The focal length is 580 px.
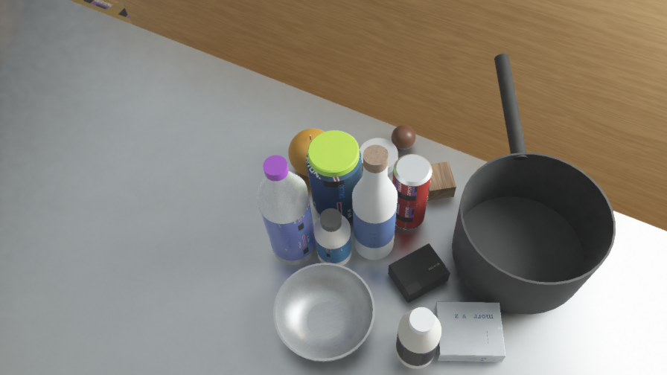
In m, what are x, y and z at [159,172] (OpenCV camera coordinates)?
(-0.293, -0.026, 0.973)

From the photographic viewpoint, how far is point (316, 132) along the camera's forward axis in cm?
91.3

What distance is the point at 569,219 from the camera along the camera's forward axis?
0.873 m

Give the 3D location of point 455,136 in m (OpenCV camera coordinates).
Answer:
(0.321, -0.134, 1.524)

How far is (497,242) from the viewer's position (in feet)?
2.849

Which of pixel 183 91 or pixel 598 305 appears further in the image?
pixel 183 91

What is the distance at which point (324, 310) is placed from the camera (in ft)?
2.707

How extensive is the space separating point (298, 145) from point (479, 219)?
0.992 ft

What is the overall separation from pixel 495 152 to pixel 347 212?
0.739m

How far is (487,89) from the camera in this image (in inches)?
52.42

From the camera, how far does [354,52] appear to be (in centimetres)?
145.9

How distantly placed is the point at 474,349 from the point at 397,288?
0.459 feet

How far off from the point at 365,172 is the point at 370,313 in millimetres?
210

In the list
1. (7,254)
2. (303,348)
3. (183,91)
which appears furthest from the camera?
(183,91)

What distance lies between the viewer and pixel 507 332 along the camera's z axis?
799 mm

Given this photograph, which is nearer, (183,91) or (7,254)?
(7,254)

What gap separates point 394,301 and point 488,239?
0.173 meters

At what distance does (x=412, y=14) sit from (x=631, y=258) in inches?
27.21

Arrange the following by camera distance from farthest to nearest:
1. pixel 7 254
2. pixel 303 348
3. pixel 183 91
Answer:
pixel 183 91 → pixel 7 254 → pixel 303 348

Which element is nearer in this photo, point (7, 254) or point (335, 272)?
point (335, 272)

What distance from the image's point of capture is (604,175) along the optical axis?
1.364m

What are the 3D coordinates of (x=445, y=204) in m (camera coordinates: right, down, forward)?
(0.177, 0.028, 0.911)

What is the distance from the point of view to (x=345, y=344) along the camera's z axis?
31.15 inches
